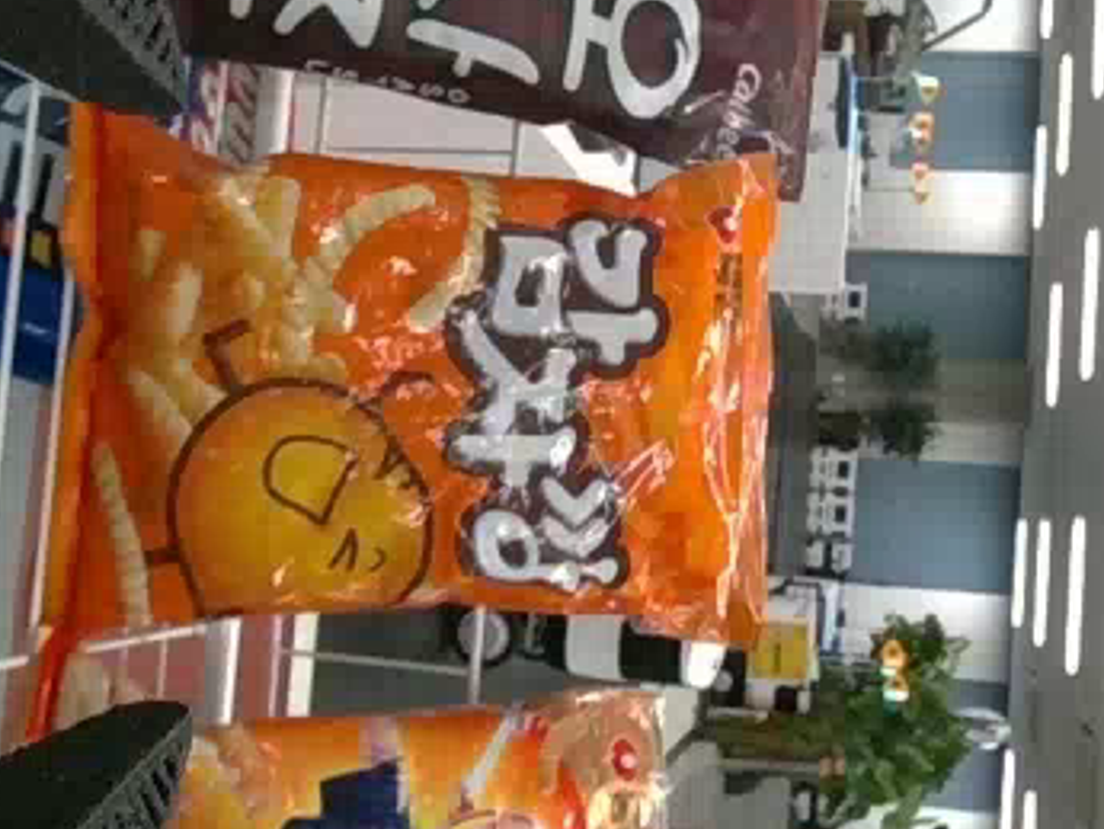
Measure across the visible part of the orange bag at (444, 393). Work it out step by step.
Actual size ≈ 22.1 cm
Edges: (73, 374), (766, 410)
Apparent size = √((766 − 73)² + (410 − 374)²) = 694 px
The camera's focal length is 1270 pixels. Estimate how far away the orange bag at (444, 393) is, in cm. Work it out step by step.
Depth = focal length × actual size ÷ apparent size = 1270 × 22.1 ÷ 694 = 40.4 cm
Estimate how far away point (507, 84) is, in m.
0.408
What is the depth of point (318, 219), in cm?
36.8
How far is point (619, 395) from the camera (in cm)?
39.8
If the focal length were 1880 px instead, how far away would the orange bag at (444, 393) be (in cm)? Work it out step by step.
Depth = focal length × actual size ÷ apparent size = 1880 × 22.1 ÷ 694 = 59.9 cm
